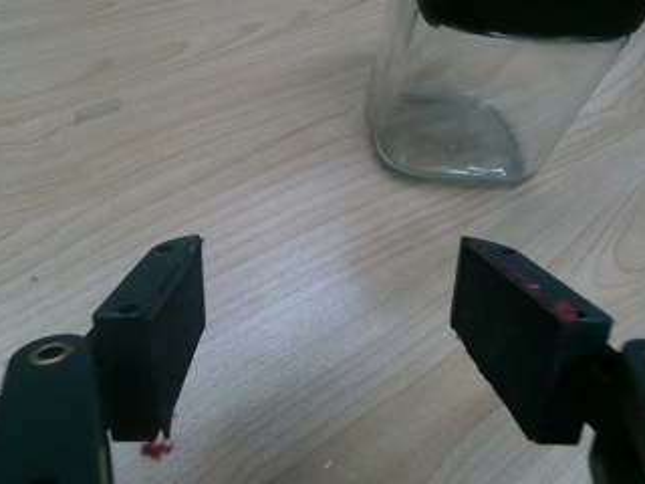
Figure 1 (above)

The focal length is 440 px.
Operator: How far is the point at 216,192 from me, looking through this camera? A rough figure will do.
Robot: I'd say 174mm.
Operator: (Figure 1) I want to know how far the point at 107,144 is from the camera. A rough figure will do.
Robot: About 183mm from the camera.
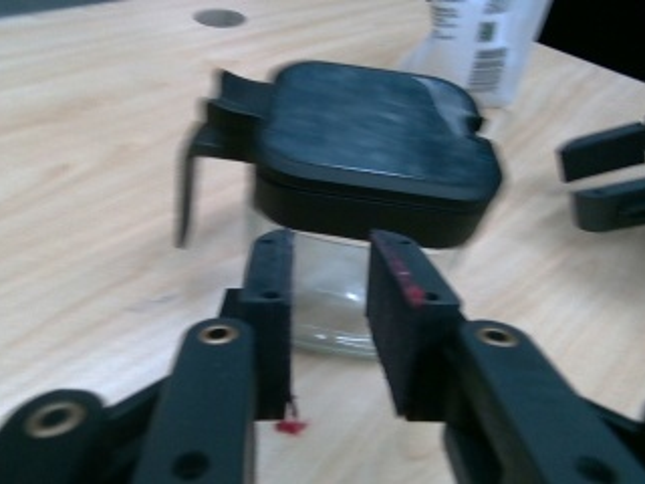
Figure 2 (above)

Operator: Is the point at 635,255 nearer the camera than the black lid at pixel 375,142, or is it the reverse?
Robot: I'd say the black lid at pixel 375,142.
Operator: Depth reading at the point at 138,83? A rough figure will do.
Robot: Looks like 310mm.
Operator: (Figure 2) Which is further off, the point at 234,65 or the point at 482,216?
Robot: The point at 234,65 is the more distant one.
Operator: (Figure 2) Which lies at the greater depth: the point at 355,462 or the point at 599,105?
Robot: The point at 599,105 is the more distant one.
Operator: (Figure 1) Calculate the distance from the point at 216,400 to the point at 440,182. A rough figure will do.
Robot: Estimated: 128mm.
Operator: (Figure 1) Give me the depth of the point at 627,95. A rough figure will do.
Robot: 255mm or so.
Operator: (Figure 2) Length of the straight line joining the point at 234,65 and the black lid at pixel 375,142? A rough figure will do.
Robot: That's roughly 256mm.
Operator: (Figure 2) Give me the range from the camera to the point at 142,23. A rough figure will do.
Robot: Somewhere near 386mm.
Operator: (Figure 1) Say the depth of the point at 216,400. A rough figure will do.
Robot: I'd say 125mm.
